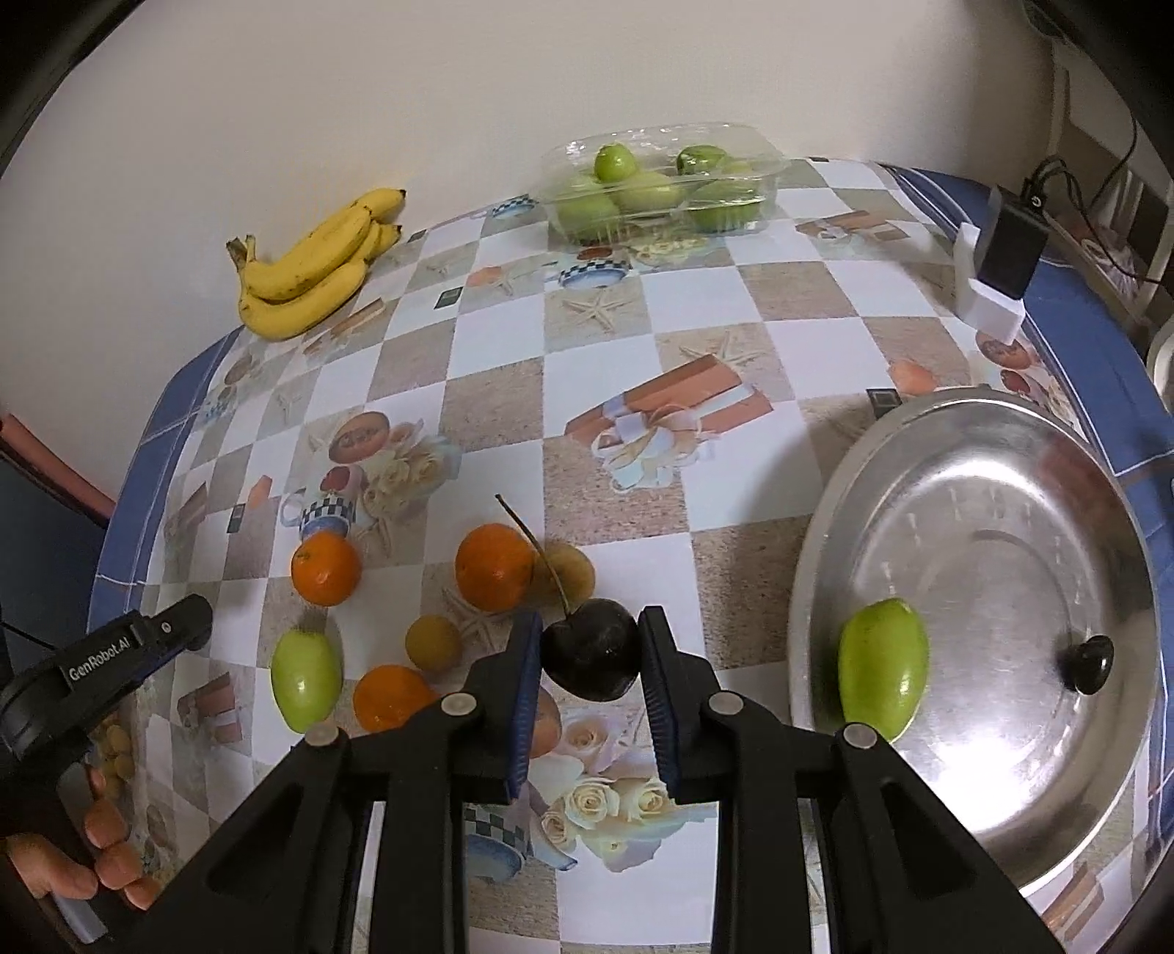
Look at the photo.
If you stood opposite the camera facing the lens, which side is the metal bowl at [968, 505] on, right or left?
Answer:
left
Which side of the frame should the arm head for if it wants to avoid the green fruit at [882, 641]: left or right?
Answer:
left
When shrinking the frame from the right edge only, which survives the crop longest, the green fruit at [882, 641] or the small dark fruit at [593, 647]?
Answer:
the small dark fruit
